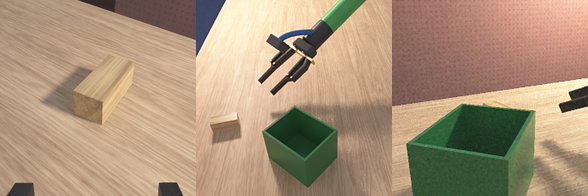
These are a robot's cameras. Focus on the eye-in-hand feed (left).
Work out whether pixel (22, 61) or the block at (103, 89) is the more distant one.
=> pixel (22, 61)
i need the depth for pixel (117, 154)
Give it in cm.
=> 17 cm
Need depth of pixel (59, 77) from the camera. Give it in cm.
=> 24 cm
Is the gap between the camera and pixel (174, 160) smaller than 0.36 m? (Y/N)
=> Y
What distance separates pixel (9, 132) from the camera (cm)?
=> 19 cm
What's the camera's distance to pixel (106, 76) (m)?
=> 0.20 m
